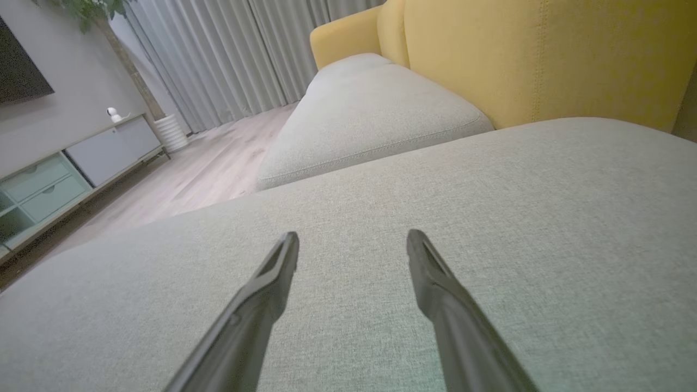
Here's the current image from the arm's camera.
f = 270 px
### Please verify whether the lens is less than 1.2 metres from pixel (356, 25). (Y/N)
N

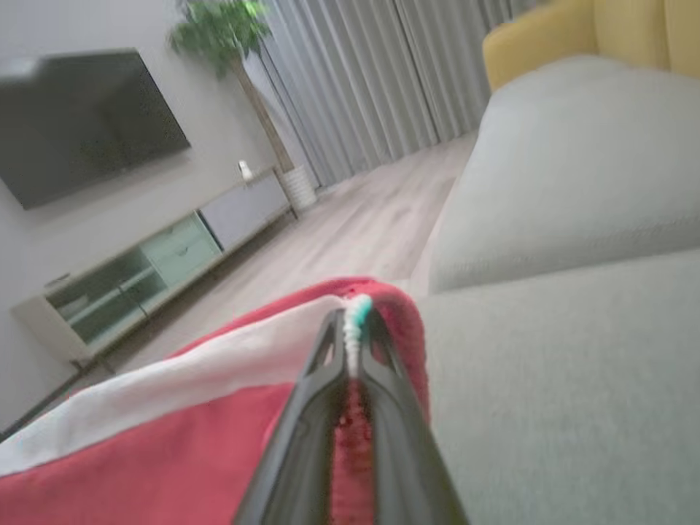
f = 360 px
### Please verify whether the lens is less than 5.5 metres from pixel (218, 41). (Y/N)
Y

